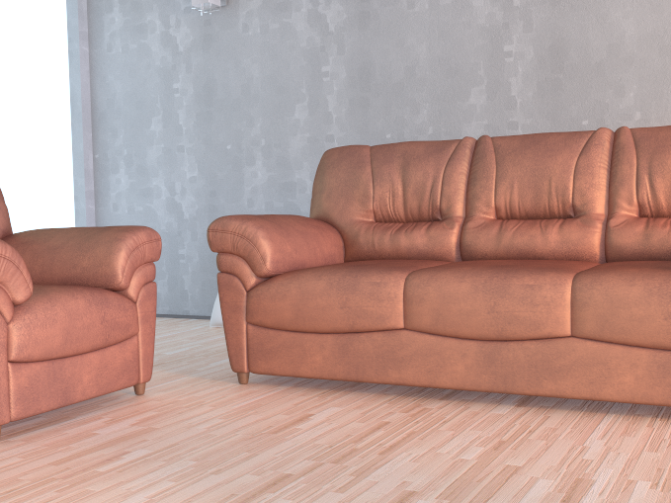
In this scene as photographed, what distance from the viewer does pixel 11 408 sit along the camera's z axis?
2.58 meters

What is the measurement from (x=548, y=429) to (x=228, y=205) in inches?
124

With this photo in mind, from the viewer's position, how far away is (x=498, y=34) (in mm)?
4603

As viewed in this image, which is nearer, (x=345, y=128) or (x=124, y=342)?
(x=124, y=342)

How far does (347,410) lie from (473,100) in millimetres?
2320

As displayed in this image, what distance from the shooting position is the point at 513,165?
3.58 meters

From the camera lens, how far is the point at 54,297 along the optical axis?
2.77 meters

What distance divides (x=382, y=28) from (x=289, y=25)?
23.5 inches

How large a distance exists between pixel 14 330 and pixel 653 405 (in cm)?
205

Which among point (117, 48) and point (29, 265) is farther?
point (117, 48)

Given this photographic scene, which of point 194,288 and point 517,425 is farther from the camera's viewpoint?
point 194,288

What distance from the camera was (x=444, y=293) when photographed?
9.68 ft

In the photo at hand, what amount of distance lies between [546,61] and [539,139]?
1052 millimetres

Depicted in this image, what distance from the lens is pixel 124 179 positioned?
18.8 ft

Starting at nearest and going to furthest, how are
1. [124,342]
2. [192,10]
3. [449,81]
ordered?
[124,342] < [449,81] < [192,10]

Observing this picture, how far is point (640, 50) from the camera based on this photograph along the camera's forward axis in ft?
14.2

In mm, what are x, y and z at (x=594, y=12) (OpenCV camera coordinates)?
(1267, -1172, 4396)

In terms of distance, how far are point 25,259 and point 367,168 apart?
1.51 meters

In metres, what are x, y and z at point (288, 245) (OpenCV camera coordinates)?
(-0.18, -0.02, 3.40)

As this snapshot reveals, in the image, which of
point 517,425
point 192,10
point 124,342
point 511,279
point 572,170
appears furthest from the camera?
point 192,10

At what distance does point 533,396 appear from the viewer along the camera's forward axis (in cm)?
308

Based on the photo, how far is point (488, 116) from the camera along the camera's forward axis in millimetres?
4649

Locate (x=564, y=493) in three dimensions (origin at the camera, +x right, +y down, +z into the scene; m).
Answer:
(0.53, 0.56, 2.03)
